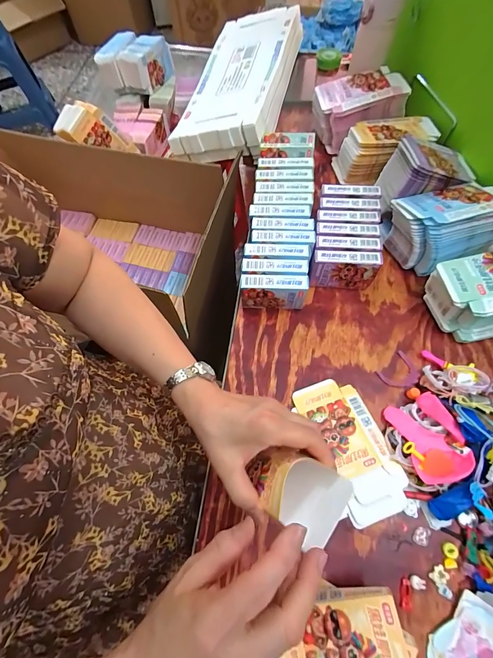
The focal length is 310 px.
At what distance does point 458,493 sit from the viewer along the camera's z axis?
36.0cm

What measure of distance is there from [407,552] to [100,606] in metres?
0.340

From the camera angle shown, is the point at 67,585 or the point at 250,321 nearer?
the point at 67,585

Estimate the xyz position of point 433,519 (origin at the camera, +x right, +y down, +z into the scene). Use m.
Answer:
(0.218, 0.222, 0.368)

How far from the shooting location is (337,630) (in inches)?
11.57

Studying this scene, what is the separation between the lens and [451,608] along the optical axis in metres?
0.338

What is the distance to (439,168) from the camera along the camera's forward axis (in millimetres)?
474

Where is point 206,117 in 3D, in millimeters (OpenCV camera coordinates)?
(-80, -422, 629)

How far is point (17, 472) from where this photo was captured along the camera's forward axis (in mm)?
173

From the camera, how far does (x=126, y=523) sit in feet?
1.027

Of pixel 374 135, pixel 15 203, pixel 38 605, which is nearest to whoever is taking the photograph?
pixel 15 203

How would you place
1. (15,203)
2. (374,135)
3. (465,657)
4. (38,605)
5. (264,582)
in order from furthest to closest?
(374,135)
(465,657)
(38,605)
(15,203)
(264,582)

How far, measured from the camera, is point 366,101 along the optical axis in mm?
557

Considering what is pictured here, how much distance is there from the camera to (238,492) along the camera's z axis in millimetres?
269

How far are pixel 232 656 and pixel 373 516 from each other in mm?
241

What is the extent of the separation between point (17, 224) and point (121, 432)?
217mm

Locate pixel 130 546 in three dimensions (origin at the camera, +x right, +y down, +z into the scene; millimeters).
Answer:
(-124, 232, 324)

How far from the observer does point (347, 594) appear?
0.312 meters

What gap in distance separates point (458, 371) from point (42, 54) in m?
2.813

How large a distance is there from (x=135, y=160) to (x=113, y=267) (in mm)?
400

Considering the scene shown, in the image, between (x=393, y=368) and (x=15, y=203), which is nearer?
(x=15, y=203)

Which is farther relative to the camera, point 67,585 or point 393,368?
point 393,368

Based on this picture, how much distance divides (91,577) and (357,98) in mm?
775
